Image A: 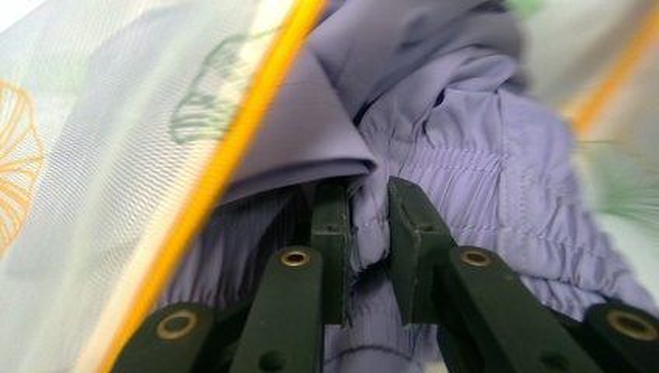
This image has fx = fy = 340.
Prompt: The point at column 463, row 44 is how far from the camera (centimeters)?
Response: 12.9 centimeters

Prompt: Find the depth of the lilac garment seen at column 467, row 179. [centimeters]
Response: 11.1 centimeters

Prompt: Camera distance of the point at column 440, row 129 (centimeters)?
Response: 12.2 centimeters

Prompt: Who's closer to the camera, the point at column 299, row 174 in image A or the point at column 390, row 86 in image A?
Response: The point at column 299, row 174 in image A

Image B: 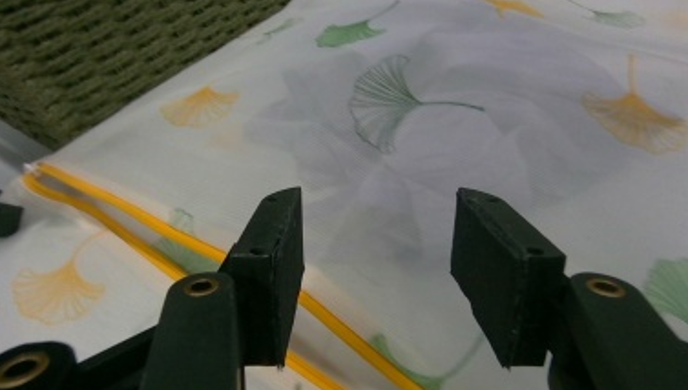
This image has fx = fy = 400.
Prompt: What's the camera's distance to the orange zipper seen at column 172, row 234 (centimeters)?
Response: 21.2 centimeters

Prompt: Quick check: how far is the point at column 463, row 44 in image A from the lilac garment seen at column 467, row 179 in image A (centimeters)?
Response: 5.6 centimeters

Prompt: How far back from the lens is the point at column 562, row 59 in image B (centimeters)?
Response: 28.6 centimeters

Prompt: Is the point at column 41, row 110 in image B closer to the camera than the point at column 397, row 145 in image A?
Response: Nope

